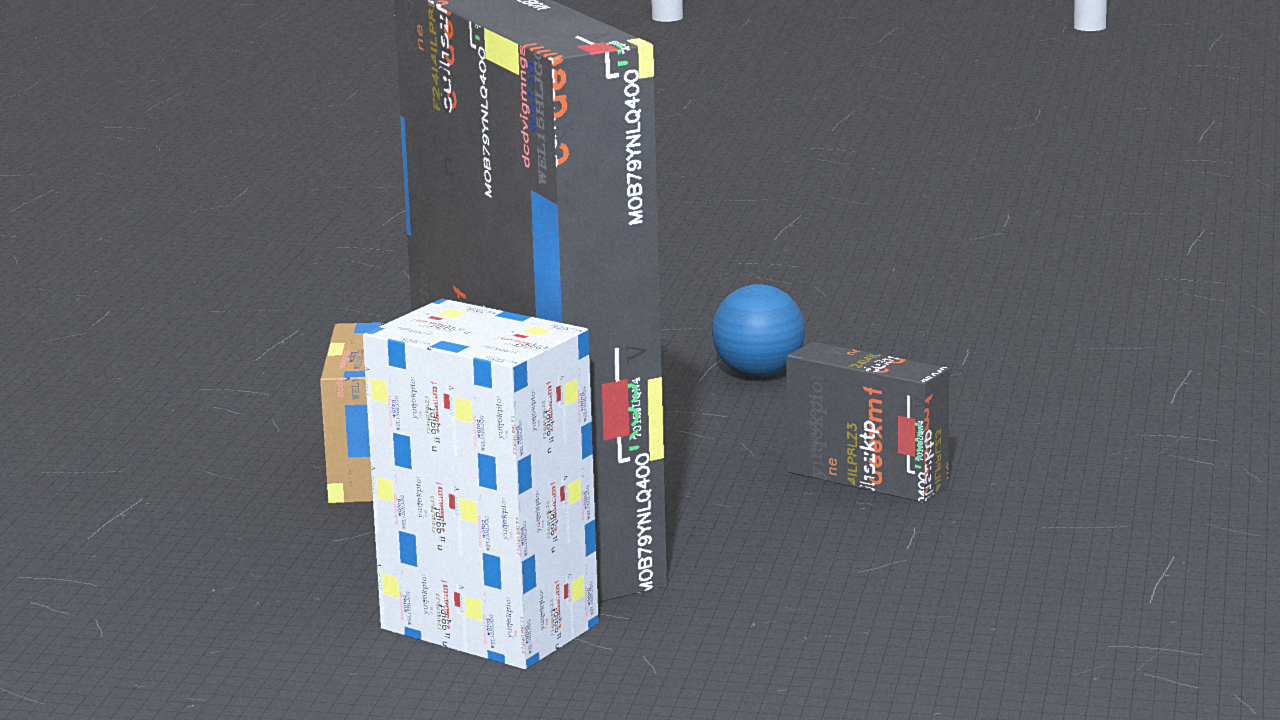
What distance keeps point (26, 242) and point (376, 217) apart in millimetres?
249

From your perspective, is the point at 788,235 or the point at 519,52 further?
the point at 788,235

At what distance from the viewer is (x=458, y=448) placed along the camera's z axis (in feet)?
4.680

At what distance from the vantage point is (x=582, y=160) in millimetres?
1436

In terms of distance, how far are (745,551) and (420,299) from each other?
0.226 metres

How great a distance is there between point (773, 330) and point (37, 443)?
1.444 feet

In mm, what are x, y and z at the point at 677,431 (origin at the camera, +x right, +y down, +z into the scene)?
(22, 42, 1739)

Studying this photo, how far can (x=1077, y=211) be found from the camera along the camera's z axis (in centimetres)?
212.0

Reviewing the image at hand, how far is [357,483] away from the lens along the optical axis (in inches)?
64.79

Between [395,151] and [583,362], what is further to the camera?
[395,151]

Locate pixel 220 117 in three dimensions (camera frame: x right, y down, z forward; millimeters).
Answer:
(-341, -197, 2423)

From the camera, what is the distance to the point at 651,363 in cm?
148.9

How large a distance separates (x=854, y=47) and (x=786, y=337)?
84.0 cm

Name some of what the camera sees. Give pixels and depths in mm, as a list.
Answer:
- box (868, 421): 1632 mm

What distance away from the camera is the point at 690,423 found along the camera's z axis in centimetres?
175.0

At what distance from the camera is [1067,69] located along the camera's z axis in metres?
2.494

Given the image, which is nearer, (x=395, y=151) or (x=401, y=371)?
(x=401, y=371)

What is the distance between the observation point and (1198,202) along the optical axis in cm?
213.3
